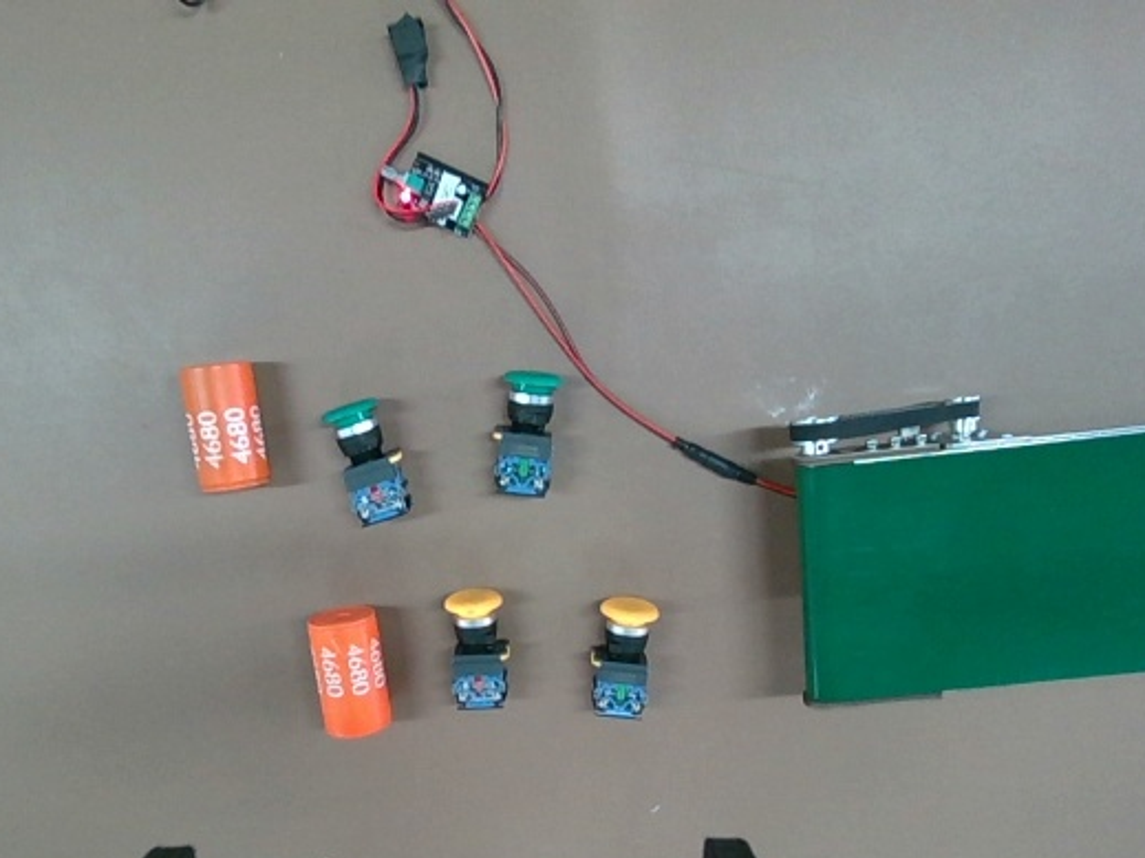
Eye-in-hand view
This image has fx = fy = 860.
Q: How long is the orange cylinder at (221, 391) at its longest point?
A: 7.8 centimeters
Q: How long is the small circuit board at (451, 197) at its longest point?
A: 5.0 centimeters
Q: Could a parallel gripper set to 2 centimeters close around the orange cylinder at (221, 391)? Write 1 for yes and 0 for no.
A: 0
